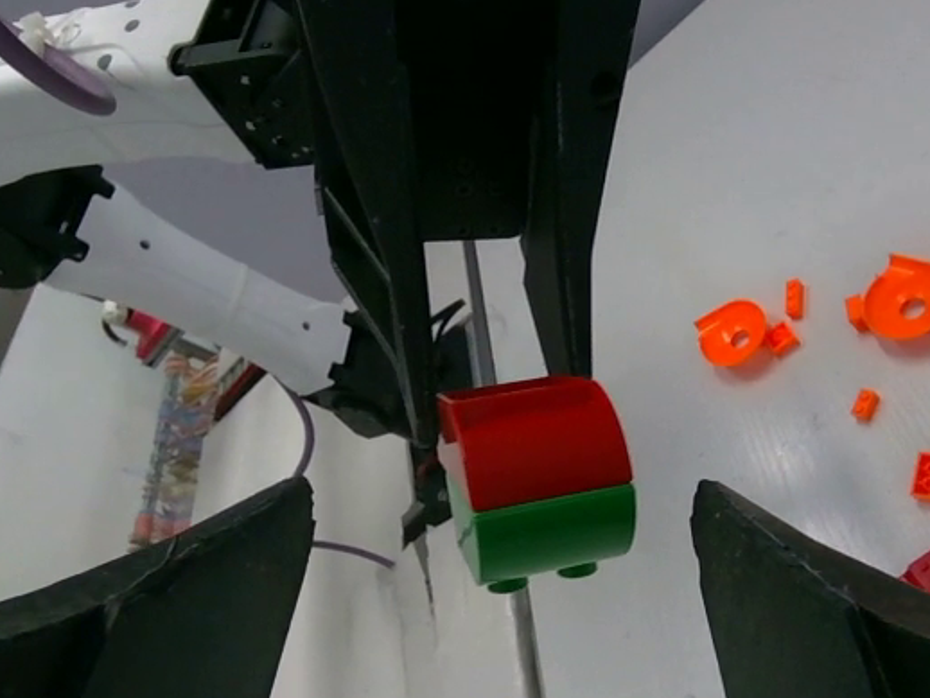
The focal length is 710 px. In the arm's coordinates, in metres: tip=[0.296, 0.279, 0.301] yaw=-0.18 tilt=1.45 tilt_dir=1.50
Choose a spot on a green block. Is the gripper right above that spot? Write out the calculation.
Green block: pixel (557, 533)
Going straight down, the gripper lands at: (500, 493)
Offset right in the picture ≈ 0.016 m
Offset up in the picture ≈ -0.012 m
Picture right, in the arm's axes = (cos(yaw), sin(yaw)) = (cos(-0.18), sin(-0.18)) = (0.984, -0.179)
Picture up, in the arm's axes = (-sin(yaw), cos(yaw)) = (0.179, 0.984)
Move = offset right · picture right + offset up · picture up = 0.016 · (0.984, -0.179) + (-0.012) · (0.179, 0.984) = (0.014, -0.015) m
Target = tip + move = (0.296, 0.279) + (0.014, -0.015) = (0.310, 0.264) m
Length of the move = √(0.014² + (-0.015)²) = 0.021 m
Lined up (within 0.02 m)? 0.021 ≥ 0.02, so no
